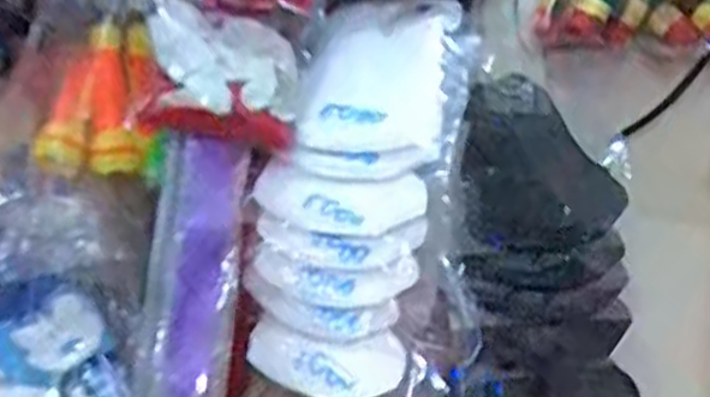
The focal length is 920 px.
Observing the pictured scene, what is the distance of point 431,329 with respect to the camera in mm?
612

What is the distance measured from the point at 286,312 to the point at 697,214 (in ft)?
1.155

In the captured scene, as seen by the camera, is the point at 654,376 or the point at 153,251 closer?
the point at 153,251

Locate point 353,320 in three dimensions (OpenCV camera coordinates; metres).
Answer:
(-0.001, 0.084, 0.630)

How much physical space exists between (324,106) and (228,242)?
0.395ft

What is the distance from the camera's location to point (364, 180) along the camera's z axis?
24.00 inches

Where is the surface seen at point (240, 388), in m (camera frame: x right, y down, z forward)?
(-0.084, 0.140, 0.677)

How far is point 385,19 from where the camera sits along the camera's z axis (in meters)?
0.651

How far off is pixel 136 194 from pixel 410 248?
202 mm

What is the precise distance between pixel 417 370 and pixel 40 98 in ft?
1.030

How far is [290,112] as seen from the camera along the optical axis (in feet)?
2.094

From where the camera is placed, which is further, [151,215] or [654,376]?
[654,376]

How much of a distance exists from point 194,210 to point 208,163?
0.118ft

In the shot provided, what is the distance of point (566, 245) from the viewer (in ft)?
2.105

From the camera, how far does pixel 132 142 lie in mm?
653

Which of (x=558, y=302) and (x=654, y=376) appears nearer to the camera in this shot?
(x=558, y=302)

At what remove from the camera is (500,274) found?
0.624 meters

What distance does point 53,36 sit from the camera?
60.7 cm

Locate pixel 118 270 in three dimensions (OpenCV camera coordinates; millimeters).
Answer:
(-165, 50, 638)

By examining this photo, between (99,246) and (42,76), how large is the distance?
121 millimetres

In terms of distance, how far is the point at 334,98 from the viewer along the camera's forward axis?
642mm
